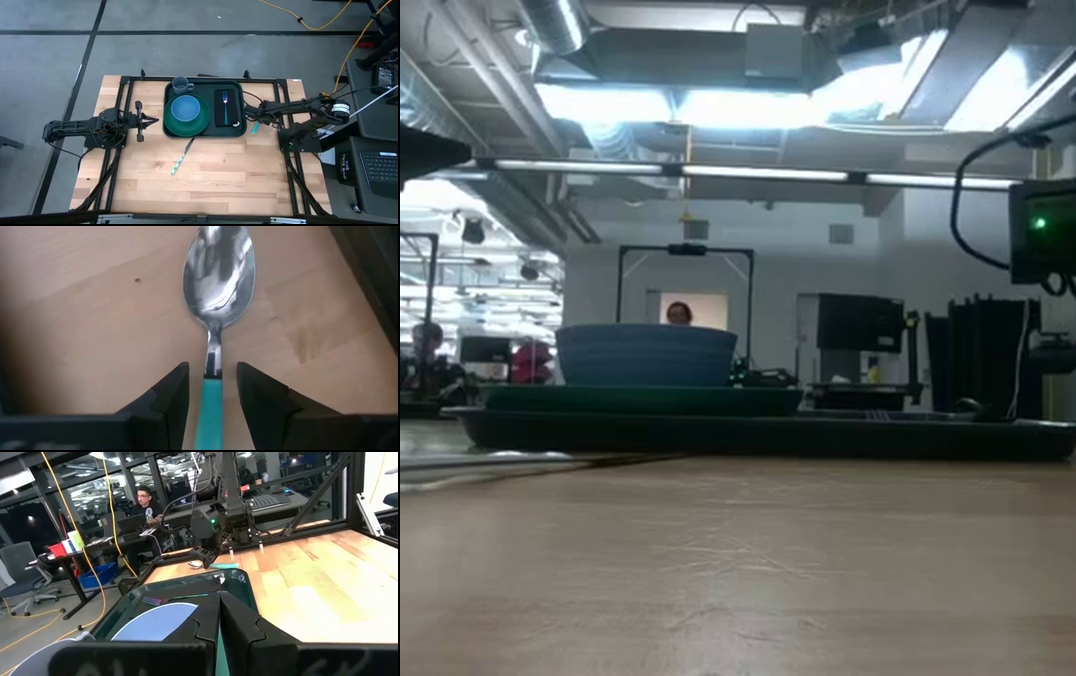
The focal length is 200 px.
<question>Depth ordering question: the point at [159, 405] in front of the point at [273, 276] relative to the camera?</question>
<answer>yes</answer>
<question>In this picture, how far from the camera is the spoon @ [218, 269]?</question>
<answer>about 10.8 cm</answer>
<question>What's the length of the vector from the point at [354, 385] to the spoon @ [218, 269]?</question>
<answer>about 9.6 cm</answer>
<question>How much distance separates the camera from the point at [177, 348]?</question>
<answer>about 11.2 cm</answer>
